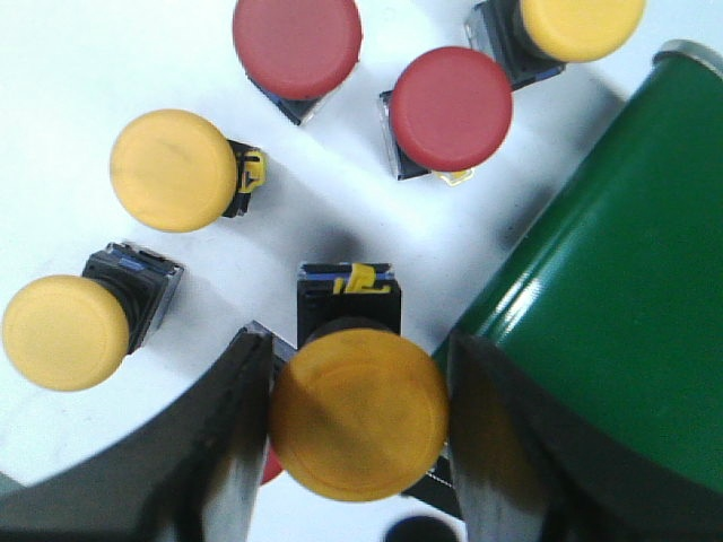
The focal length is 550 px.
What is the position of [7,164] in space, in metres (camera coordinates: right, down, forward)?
(-0.150, -0.035, 0.237)

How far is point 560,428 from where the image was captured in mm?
82

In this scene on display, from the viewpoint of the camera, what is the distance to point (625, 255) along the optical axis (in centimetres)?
18.9

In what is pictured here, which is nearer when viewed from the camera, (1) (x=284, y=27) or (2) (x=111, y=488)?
(2) (x=111, y=488)

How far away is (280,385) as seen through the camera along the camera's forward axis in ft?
0.378

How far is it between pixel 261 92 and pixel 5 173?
0.374ft

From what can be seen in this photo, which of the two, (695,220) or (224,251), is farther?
(224,251)

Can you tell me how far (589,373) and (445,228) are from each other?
0.089m

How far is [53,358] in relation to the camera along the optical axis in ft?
0.573

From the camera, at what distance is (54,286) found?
6.77 inches

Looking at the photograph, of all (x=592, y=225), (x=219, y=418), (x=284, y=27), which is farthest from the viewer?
(x=592, y=225)

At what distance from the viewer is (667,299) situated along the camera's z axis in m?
0.192

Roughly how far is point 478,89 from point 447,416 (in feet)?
0.329

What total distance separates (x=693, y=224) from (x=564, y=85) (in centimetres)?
8.8

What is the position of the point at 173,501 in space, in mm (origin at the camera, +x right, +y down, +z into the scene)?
(-21, 29, 62)

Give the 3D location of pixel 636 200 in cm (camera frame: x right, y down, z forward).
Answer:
(9.2, -1.5, 18.6)

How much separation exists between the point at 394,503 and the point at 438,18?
226 mm

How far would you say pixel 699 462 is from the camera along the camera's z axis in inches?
7.95

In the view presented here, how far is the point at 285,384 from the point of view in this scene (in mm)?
114

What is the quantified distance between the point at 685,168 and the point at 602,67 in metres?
0.080

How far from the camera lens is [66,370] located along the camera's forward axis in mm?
175

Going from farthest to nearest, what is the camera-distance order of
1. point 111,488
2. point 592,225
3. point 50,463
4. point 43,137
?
point 50,463 > point 43,137 > point 592,225 > point 111,488
